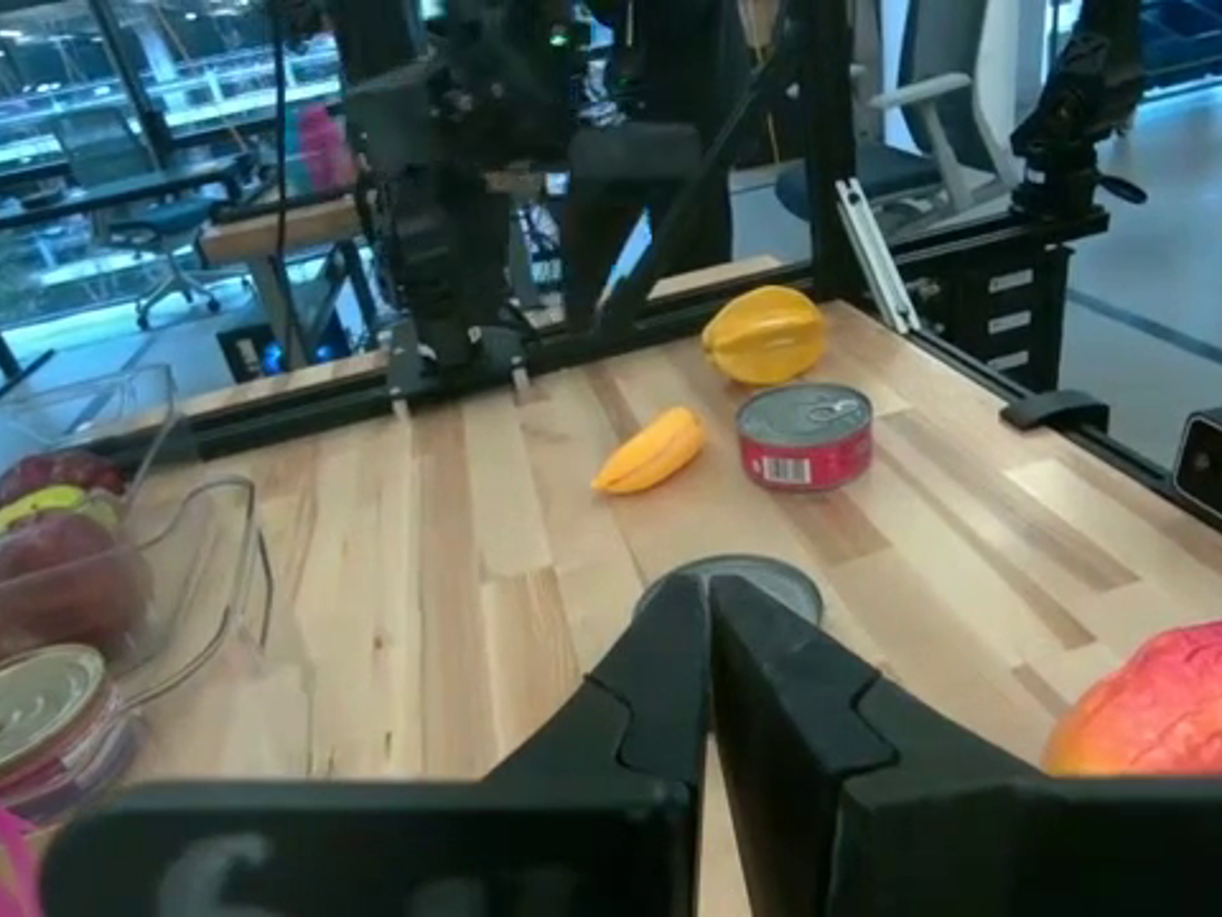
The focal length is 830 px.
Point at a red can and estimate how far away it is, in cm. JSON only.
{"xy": [803, 421], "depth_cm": 50.7}
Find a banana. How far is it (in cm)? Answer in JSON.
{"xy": [650, 457], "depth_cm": 52.7}
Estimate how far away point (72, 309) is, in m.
3.922
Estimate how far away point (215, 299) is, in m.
3.962
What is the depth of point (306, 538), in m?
0.561
